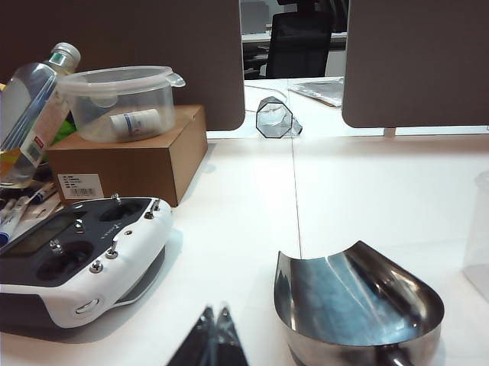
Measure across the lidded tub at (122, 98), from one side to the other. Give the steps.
Physical size ≈ 13.7 cm
Opposite edges: (71, 109), (172, 100)
Apparent size = sqrt((172 - 71)^2 + (109 - 100)^2) = 101 px
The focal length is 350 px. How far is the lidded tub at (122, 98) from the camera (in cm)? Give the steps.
Depth = focal length * physical size / apparent size = 350 * 13.7 / 101 = 47.5 cm
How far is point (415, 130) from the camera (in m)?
0.75
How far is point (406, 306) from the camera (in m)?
0.29
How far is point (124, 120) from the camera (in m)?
0.47
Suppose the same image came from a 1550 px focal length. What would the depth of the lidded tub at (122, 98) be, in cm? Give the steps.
Depth = focal length * physical size / apparent size = 1550 * 13.7 / 101 = 210.2 cm
